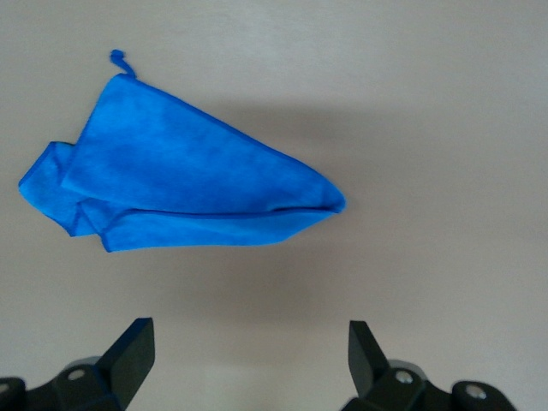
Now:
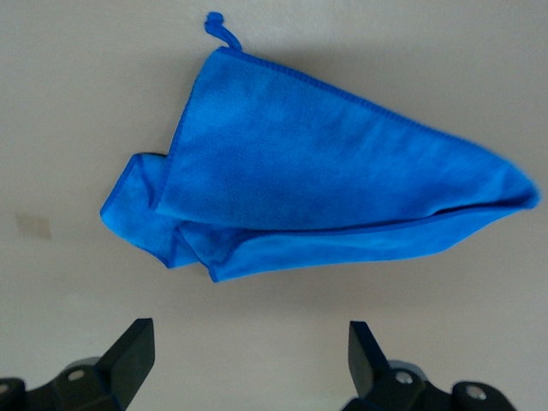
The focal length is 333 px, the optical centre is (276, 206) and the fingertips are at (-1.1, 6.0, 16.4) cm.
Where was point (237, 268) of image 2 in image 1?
[127, 241]
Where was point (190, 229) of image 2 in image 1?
[89, 204]
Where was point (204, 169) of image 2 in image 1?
[103, 158]
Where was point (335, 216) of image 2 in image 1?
[200, 204]
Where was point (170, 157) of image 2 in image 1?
[77, 146]
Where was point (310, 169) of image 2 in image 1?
[184, 168]
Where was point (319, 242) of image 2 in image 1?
[189, 225]
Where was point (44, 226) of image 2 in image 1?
out of view
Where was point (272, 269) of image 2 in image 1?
[155, 245]
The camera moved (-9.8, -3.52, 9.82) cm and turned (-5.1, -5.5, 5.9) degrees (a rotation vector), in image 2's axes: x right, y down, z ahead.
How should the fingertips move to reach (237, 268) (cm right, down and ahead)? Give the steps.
Match in image 1: (127, 241)
Lens distortion: small
Corrected for the turn = (127, 241) rotated by (5.1, 5.5, -5.9) degrees = (167, 223)
Parallax in x = 167 - 237 = -70 px
Pixels from centre = 167 - 276 = -109 px
Depth = (focal length × move right - pixels from centre × move ahead) / parallax = (333 × (-9.8) - (-109) × 9.82) / (-70) = (-3263.4 - (-1070.38)) / (-70) = -2193.02 / (-70) = 31.3 cm
Right of the camera = (x - centre x) × depth / focal length = (237 - 276) × 31.3 / 333 = -3.7 cm
Down from the camera = (y - centre y) × depth / focal length = (268 - 206) × 31.3 / 333 = 5.8 cm
Offset = (right, down, depth) - fingertips = (-3.7, 5.8, 31.3) - (-1.1, 6.0, 16.4) = (-2.6, -0.2, 14.9) cm
Between the fingers? no
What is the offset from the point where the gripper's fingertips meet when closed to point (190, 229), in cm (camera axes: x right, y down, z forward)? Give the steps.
Match in image 1: (89, 204)
Lens distortion: small
Corrected for the turn = (89, 204) rotated by (5.1, 5.5, -5.9) degrees = (128, 192)
Parallax in x = 128 - 190 = -62 px
Pixels from centre = 128 - 276 = -148 px
Depth = (focal length × move right - pixels from centre × move ahead) / parallax = (333 × (-9.8) - (-148) × 9.82) / (-62) = (-3263.4 - (-1453.36)) / (-62) = -1810.04 / (-62) = 29.2 cm
Right of the camera = (x - centre x) × depth / focal length = (190 - 276) × 29.2 / 333 = -7.5 cm
Down from the camera = (y - centre y) × depth / focal length = (229 - 206) × 29.2 / 333 = 2.0 cm
Offset = (right, down, depth) - fingertips = (-7.5, 2.0, 29.2) - (-1.1, 6.0, 16.4) = (-6.4, -4.0, 12.8) cm
Between the fingers? no
